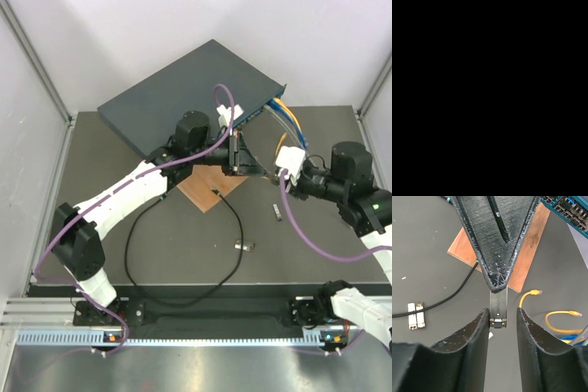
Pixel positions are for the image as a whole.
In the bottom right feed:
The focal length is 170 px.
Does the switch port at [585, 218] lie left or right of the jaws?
right

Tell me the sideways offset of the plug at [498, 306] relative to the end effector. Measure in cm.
left by 0.4 cm

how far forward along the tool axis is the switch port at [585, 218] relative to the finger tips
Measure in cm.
14.1 cm

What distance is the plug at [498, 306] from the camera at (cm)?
13.5 cm

